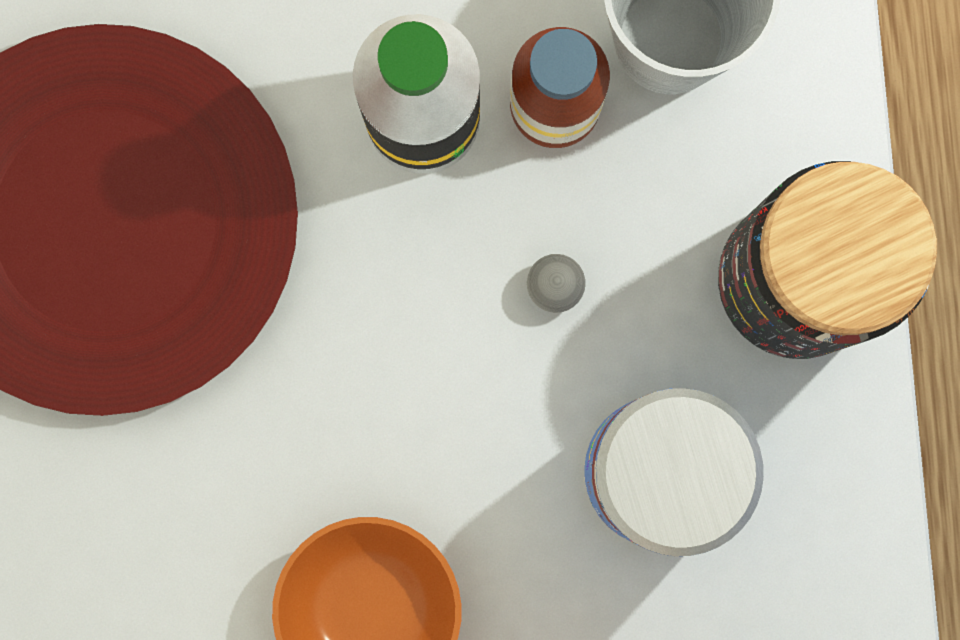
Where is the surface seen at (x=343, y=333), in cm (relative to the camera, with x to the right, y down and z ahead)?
(-6.8, 0.7, 98.5)

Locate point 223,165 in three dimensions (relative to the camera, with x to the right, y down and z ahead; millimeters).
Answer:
(-127, -77, 983)

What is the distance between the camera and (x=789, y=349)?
0.932 metres

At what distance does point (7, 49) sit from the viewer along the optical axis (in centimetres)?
98.2

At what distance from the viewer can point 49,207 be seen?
98.6 cm

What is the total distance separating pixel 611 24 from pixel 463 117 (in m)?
0.079

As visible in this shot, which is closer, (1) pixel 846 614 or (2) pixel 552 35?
(2) pixel 552 35

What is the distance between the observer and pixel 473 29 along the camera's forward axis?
997 millimetres

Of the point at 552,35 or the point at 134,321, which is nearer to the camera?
the point at 552,35

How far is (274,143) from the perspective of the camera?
0.978m

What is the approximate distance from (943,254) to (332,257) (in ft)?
3.201

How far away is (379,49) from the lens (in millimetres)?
845

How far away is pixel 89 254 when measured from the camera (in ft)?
3.230

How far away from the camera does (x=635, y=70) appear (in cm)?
94.5

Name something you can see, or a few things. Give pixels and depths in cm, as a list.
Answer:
- ball [556,283]: 95.8 cm
- bottle [558,87]: 89.1 cm

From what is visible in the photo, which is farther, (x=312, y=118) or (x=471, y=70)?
(x=312, y=118)

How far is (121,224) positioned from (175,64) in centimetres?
8.4

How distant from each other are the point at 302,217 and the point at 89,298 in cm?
11.3
